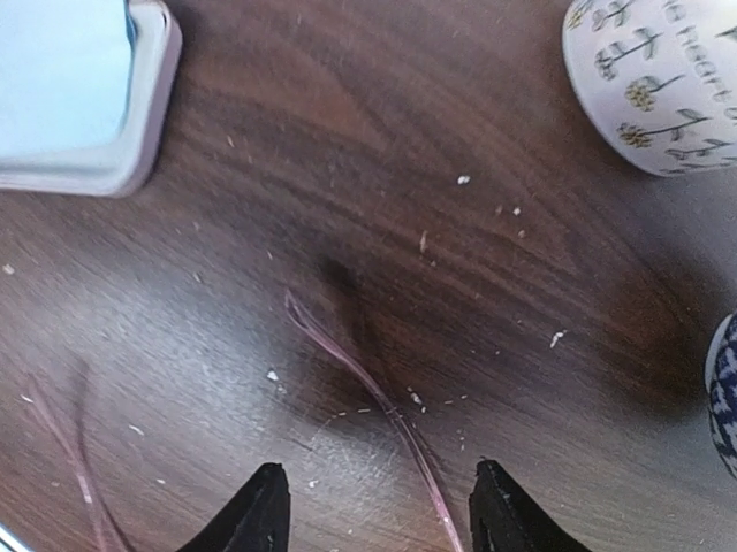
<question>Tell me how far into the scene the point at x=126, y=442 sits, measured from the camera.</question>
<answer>4.7 inches</answer>
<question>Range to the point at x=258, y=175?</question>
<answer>4.7 inches</answer>
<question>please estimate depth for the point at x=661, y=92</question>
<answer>3.3 inches</answer>
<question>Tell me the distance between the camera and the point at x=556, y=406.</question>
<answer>5.3 inches</answer>
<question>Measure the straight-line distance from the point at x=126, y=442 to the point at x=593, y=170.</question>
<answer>8.2 inches</answer>
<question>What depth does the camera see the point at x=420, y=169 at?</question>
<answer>4.9 inches</answer>
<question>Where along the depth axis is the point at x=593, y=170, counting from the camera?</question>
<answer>5.1 inches</answer>
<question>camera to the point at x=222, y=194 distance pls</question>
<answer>4.7 inches</answer>
